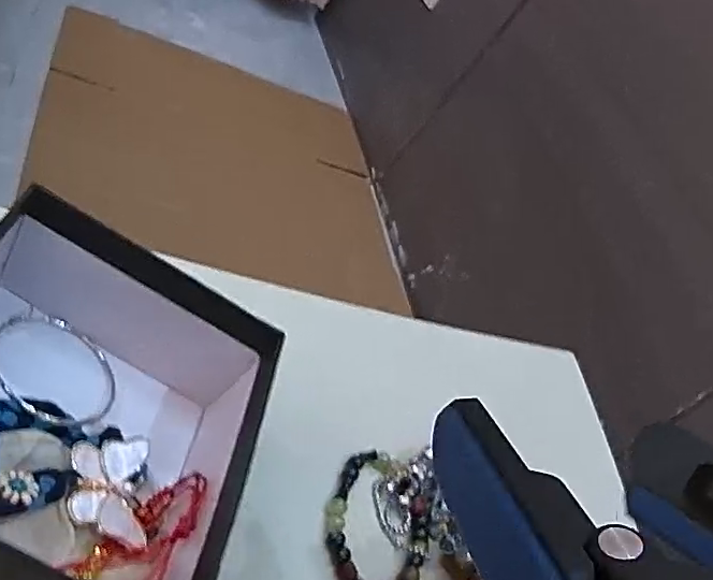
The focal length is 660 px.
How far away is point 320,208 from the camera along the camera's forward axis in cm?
117.2

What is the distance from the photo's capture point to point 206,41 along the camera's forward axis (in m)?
1.32

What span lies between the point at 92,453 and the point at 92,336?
5.4 cm

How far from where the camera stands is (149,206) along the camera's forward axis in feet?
3.04

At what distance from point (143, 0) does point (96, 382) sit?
4.219 ft

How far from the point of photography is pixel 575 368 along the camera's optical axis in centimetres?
45.1

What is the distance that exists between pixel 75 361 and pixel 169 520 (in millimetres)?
73

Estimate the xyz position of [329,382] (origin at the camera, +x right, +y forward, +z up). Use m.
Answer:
(-0.012, 0.309, -0.044)

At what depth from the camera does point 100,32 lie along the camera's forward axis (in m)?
1.11

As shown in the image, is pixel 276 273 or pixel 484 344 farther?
pixel 276 273

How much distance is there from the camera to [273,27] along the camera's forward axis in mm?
1544

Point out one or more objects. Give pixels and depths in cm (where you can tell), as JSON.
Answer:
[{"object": "brown wall", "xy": [689, 18], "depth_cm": 78.0}, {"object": "red cord", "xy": [176, 509]}, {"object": "silver bangle", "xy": [51, 367]}]

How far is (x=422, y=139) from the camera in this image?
4.036 feet

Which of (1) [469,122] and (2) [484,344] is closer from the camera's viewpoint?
(2) [484,344]

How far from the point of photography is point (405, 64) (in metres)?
1.32

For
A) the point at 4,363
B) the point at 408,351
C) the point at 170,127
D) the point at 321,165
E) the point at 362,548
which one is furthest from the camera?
the point at 321,165

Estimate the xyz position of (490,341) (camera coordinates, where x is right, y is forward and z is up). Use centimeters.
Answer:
(8.5, 41.1, -3.2)

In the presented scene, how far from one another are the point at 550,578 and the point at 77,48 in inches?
47.01
